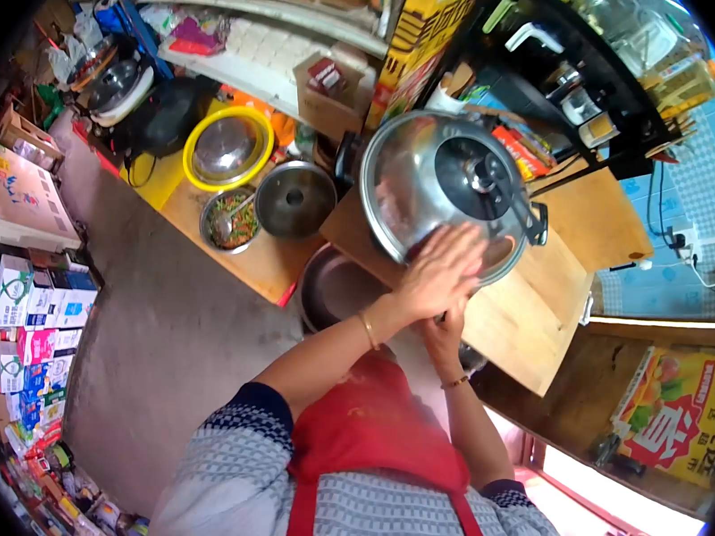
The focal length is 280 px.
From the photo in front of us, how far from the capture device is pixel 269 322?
131.8cm

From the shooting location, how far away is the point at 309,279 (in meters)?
0.937

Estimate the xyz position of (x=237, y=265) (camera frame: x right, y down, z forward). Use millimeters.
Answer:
(-376, -10, 807)

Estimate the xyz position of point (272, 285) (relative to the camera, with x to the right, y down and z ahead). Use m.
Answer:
(-0.265, 0.053, 0.825)

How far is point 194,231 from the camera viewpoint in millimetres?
820

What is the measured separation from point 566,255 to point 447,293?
74.7 centimetres

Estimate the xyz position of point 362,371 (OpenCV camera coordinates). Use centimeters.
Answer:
(1.2, 23.6, 60.1)

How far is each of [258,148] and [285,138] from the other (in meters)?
0.146

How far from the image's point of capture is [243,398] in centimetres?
26.2

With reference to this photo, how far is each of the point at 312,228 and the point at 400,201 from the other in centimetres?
47.7

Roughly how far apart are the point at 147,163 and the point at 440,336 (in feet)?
3.664

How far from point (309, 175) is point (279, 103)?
0.848 feet

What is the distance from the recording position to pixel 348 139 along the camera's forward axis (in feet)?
1.509

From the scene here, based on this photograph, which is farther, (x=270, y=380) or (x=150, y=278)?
(x=150, y=278)

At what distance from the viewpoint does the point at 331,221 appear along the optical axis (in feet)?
2.153

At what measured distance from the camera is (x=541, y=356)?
72.0cm

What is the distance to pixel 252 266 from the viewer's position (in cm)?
80.9

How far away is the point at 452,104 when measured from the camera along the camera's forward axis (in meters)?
0.576

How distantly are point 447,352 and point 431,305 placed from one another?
0.305 ft
